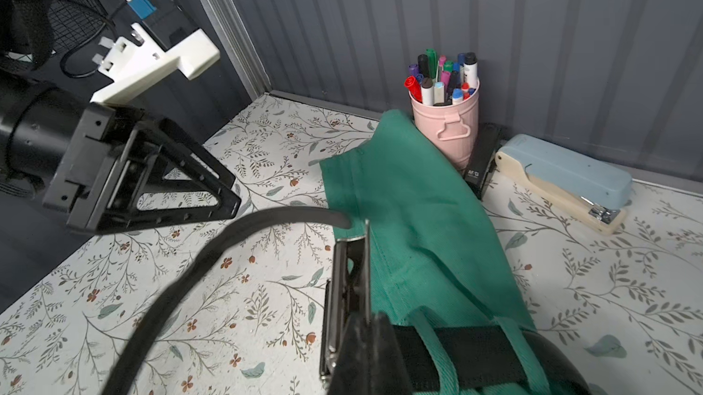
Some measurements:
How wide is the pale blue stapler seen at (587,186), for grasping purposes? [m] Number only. 0.064
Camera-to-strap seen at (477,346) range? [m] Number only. 0.205
